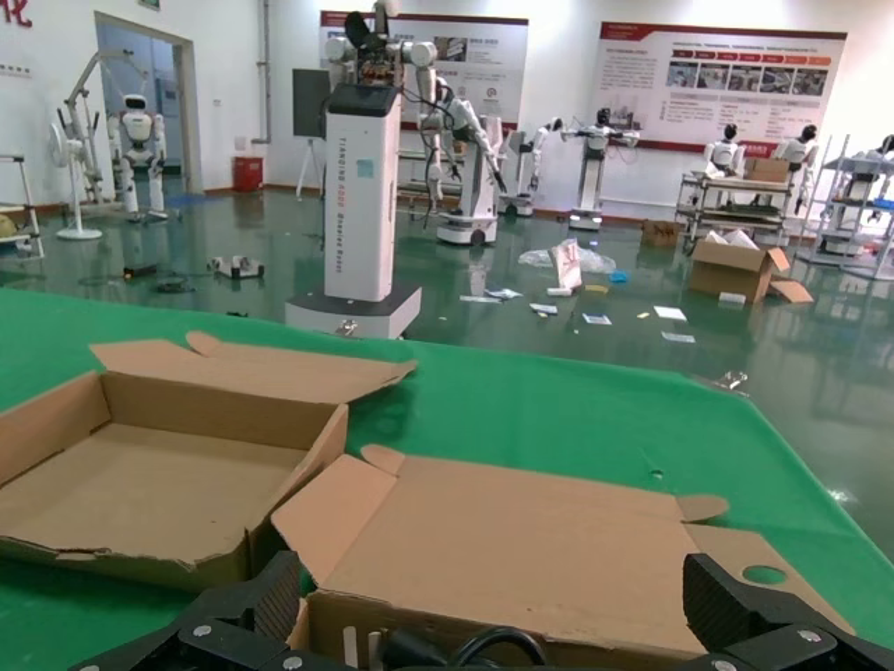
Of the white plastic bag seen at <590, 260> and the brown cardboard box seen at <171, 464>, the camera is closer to the brown cardboard box.
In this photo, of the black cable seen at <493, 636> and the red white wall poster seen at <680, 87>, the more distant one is the red white wall poster.
